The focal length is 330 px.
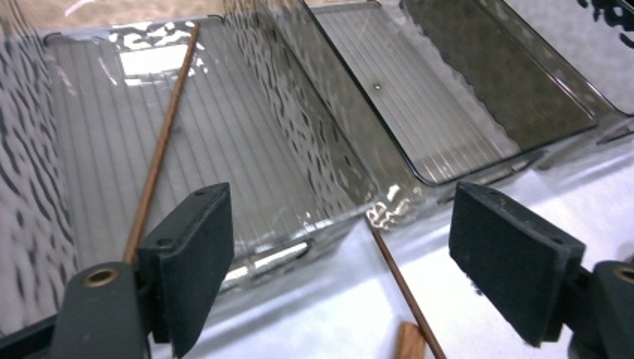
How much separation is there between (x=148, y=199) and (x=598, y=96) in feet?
1.050

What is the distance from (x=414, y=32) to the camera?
1.156 ft

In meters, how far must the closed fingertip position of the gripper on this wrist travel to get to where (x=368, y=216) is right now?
0.117

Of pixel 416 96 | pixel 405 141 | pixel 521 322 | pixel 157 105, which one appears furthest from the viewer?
pixel 416 96

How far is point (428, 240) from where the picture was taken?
236mm

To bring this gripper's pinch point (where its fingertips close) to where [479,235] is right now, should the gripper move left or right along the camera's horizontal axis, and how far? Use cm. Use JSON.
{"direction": "right", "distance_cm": 3.3}

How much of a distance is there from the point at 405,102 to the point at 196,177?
196mm

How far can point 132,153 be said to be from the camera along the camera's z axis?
227 millimetres

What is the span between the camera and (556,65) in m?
0.247

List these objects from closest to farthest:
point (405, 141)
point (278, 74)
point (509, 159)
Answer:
point (509, 159) < point (278, 74) < point (405, 141)

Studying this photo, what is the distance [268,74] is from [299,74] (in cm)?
5.9

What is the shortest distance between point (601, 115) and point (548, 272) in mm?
238

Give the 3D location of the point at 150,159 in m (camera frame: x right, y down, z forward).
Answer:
(-0.117, -0.014, 0.227)

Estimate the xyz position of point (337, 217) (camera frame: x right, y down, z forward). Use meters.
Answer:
(0.009, 0.017, 0.147)

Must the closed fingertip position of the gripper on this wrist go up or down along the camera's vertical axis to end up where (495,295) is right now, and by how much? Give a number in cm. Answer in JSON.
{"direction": "down", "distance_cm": 2.2}

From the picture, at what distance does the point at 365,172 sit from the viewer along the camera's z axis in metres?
0.162

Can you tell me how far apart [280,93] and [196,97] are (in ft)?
0.246

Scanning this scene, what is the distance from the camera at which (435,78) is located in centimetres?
32.7

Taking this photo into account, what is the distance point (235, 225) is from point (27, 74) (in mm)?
163

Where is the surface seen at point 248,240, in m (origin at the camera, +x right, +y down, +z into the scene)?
(-0.044, 0.039, 0.210)

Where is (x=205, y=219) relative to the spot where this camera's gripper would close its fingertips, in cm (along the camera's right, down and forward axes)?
(-3.7, 0.2, -3.4)

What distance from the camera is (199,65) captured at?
0.281 metres

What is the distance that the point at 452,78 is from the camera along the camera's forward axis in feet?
1.049

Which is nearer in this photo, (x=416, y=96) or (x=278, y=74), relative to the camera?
(x=278, y=74)

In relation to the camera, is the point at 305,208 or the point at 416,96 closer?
the point at 305,208

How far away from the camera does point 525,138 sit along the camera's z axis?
26.6 centimetres

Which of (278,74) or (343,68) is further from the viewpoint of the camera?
(278,74)
